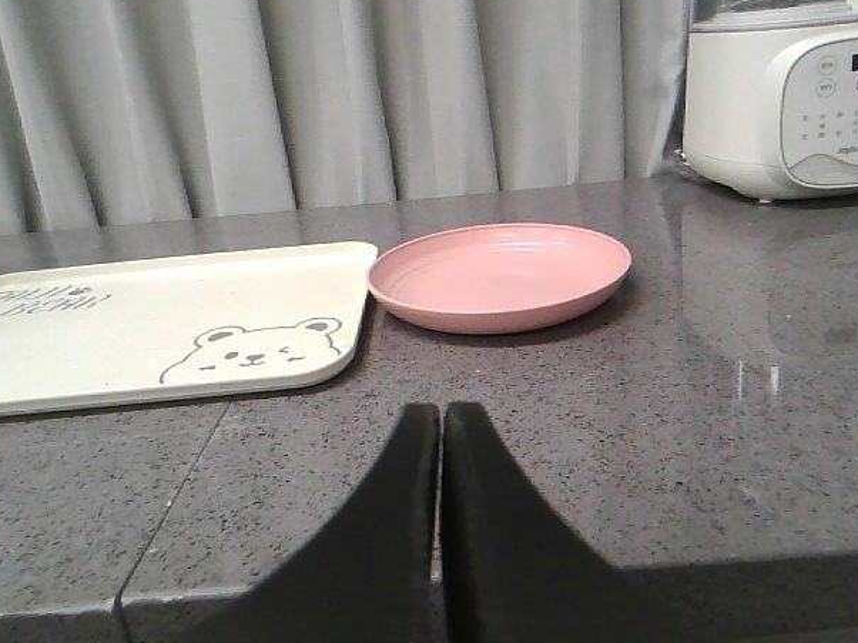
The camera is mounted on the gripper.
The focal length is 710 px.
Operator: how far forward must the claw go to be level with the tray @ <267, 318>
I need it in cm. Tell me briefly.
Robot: 38.6 cm from the fingertips.
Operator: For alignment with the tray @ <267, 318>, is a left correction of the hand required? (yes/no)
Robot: Yes.
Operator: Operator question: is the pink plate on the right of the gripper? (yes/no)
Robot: Yes.
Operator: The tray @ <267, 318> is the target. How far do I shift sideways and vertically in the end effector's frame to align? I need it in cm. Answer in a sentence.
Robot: It's 12.7 cm to the left and 14.8 cm down.
